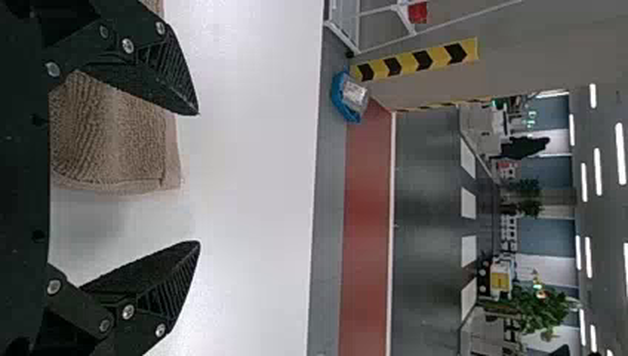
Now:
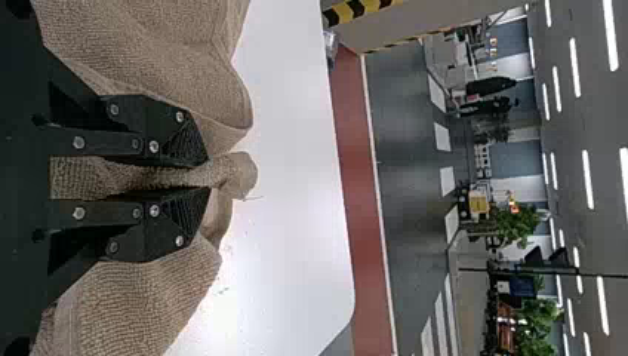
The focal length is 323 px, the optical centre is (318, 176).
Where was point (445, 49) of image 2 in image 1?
[481, 116]
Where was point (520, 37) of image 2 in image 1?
[560, 113]
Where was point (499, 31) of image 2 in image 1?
[539, 105]
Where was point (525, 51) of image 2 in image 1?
[564, 127]
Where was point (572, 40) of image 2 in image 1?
[619, 125]
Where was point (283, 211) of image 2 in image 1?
out of view
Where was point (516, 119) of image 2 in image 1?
[549, 195]
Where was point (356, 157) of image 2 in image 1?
[371, 218]
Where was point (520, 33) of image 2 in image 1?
[561, 109]
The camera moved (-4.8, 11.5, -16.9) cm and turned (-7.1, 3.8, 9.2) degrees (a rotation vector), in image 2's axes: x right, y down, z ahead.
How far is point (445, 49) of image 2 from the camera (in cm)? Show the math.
Same point in image 1: (481, 116)
Lens distortion: small
Corrected for the turn = (481, 116) rotated by (7.1, -3.8, -9.2) degrees = (445, 52)
Shift in y = 52 - 49 = 3 px, too small to triangulate
Depth ≈ 652.1 cm
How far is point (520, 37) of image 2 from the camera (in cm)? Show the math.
Same point in image 1: (560, 113)
Lens distortion: small
Corrected for the turn = (560, 113) rotated by (7.1, -3.8, -9.2) degrees = (521, 38)
Shift in x = 521 - 520 = 1 px, too small to triangulate
Depth ≈ 1228.6 cm
